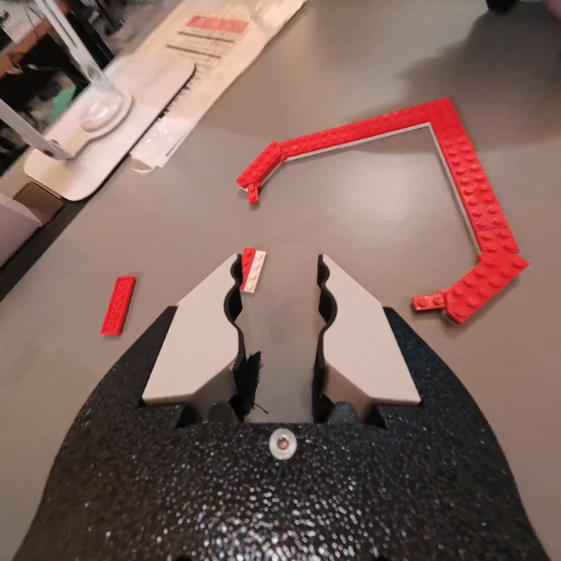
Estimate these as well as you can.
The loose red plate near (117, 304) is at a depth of 19.0 cm.
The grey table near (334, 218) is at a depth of 17.2 cm.
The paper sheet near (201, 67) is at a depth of 28.7 cm.
